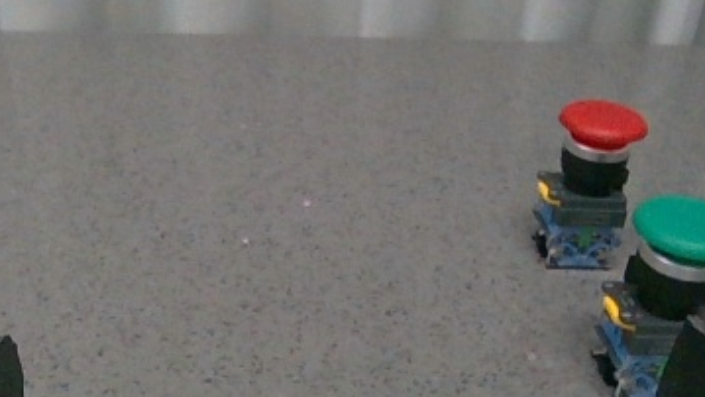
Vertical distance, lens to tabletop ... 22 centimeters
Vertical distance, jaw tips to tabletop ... 15 centimeters
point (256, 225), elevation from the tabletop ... 0 centimeters
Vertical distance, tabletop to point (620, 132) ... 7 centimeters
